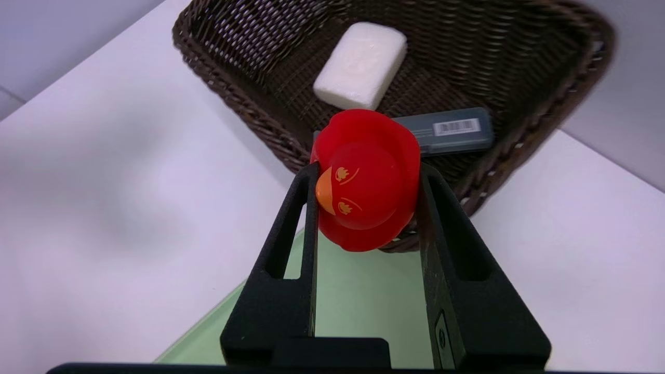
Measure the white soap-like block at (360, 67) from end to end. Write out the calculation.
Physical size ~ 8.8 cm
Edge pixels: (339, 107), (383, 26)
Size in the image = sqrt((383 - 339)**2 + (107 - 26)**2) = 92 px
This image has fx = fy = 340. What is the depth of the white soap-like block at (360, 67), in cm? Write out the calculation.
Distance = focal length * physical size / size in the image = 340 * 8.8 / 92 = 32.5 cm
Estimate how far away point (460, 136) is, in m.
0.267
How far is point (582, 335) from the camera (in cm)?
22.8
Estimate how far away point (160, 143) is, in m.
0.376
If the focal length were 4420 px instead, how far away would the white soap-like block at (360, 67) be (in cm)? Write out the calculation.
Distance = focal length * physical size / size in the image = 4420 * 8.8 / 92 = 422.8 cm
